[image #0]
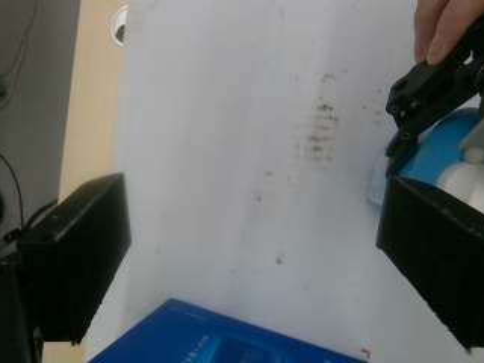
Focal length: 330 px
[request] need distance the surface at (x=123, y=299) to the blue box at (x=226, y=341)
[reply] About 17.0 cm.
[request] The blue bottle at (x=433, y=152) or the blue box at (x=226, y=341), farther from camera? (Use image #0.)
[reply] The blue box.
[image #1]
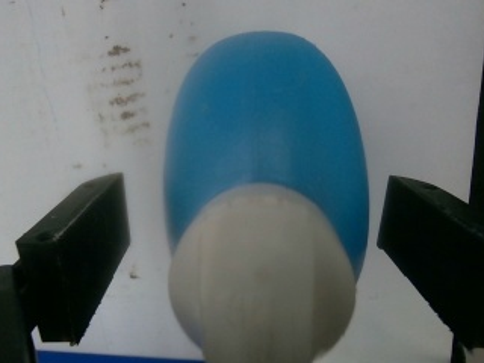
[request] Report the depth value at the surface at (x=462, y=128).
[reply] About 22.5 cm.
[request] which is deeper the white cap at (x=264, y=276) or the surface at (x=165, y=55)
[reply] The surface at (x=165, y=55).
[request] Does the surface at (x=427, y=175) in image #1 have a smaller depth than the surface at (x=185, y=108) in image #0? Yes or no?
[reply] Yes.
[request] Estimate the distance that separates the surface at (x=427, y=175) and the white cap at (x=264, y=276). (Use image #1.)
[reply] About 22.4 cm.
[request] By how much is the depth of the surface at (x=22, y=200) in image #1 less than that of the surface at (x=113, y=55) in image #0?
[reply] 17.7 cm.
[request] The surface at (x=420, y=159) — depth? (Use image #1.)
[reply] About 23.3 cm.
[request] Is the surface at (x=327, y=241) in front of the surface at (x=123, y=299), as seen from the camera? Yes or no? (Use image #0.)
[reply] Yes.
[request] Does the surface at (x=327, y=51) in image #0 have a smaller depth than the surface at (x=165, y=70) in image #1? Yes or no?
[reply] No.
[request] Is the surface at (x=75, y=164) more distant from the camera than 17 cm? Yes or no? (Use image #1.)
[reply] Yes.
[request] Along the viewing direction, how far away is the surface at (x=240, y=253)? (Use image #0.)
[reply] About 39.4 cm.
